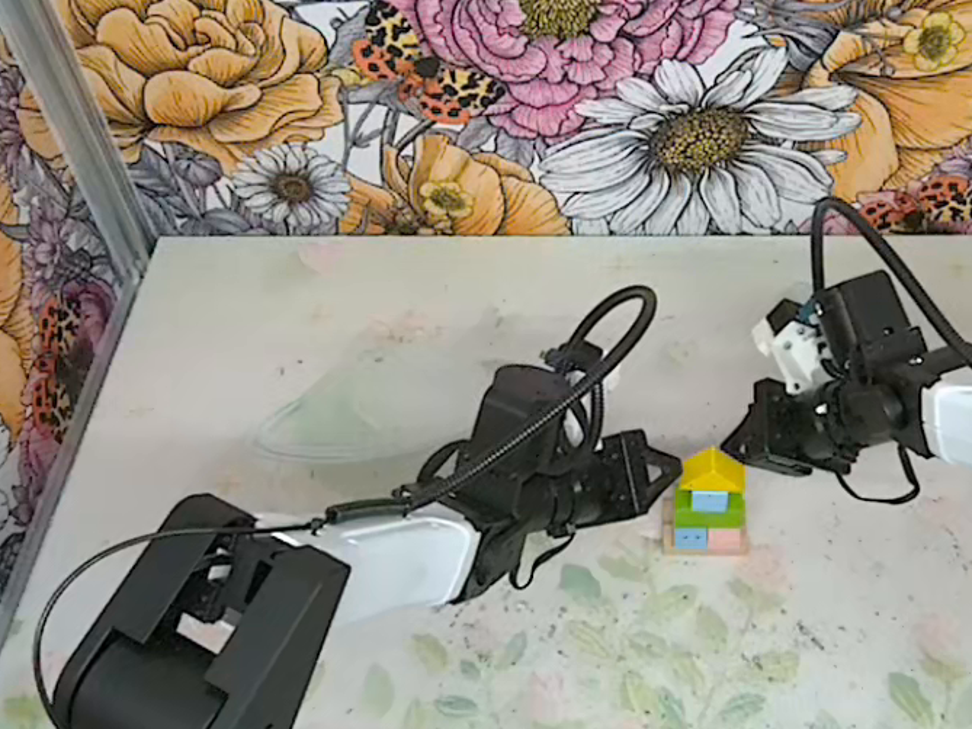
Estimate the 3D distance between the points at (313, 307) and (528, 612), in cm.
42.6
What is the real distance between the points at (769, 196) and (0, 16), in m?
0.772
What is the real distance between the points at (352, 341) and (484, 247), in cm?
20.1
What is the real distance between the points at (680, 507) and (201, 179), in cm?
64.6
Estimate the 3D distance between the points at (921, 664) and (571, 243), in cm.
59.8
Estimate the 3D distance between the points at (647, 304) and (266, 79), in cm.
55.6
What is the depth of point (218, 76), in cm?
109.6
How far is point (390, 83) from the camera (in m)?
1.103
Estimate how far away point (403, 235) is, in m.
1.260
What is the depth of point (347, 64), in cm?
108.4
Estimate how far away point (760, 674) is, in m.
0.918
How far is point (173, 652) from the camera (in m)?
0.510
